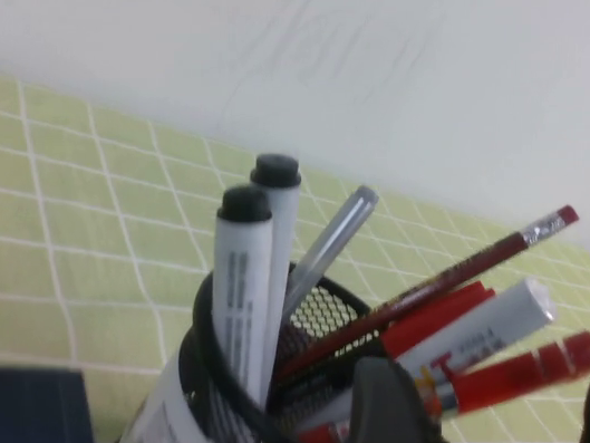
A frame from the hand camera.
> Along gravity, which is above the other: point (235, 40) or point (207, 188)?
point (235, 40)
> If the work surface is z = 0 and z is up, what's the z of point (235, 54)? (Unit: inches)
2.7
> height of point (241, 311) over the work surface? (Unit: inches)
4.3
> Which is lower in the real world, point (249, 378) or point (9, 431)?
point (9, 431)
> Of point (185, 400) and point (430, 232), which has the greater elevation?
point (185, 400)
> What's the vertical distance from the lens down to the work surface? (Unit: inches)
8.7
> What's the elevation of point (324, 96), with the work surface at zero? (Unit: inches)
2.4
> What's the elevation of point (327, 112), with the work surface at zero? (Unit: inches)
1.9
